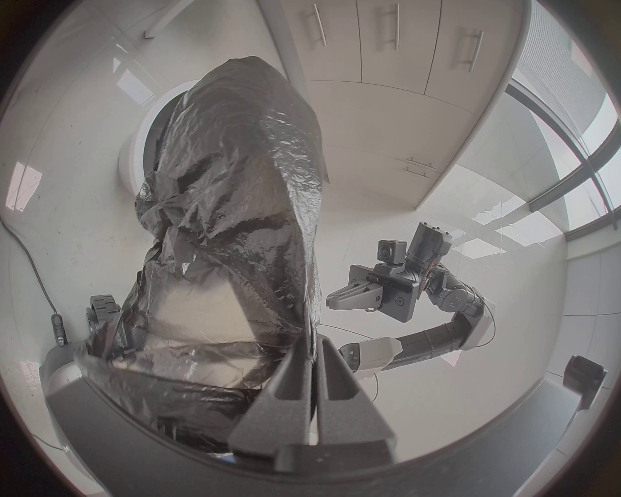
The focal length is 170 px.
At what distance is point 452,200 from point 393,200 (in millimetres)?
495

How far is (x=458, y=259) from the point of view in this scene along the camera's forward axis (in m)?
0.919

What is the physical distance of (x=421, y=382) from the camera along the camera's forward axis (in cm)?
80.1

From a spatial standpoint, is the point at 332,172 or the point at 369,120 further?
the point at 332,172

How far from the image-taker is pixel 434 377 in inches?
30.96

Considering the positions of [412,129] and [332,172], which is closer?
[412,129]

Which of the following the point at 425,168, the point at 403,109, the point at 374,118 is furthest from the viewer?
the point at 425,168

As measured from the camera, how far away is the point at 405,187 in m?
0.905

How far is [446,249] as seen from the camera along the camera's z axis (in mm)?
202

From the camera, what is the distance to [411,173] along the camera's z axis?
0.774 m

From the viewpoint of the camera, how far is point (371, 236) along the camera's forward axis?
1.090m

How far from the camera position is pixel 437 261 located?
0.214 meters

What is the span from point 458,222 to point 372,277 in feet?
4.232

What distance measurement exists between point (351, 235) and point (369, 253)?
0.557ft

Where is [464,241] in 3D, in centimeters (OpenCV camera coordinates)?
(110.5, -5.8, 93.2)

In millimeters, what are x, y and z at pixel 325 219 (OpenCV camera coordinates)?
(113, -213, 1185)

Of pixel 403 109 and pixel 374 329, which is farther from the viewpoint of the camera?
pixel 374 329

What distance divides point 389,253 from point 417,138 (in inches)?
27.21

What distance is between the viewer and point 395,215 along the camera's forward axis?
109.0 cm

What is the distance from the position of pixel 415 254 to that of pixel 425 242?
2.4 cm

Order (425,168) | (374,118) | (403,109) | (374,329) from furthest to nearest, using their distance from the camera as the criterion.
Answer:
(374,329), (425,168), (374,118), (403,109)

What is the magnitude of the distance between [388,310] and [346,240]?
0.953 metres

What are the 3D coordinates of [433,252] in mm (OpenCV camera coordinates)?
(178, 5, 209)
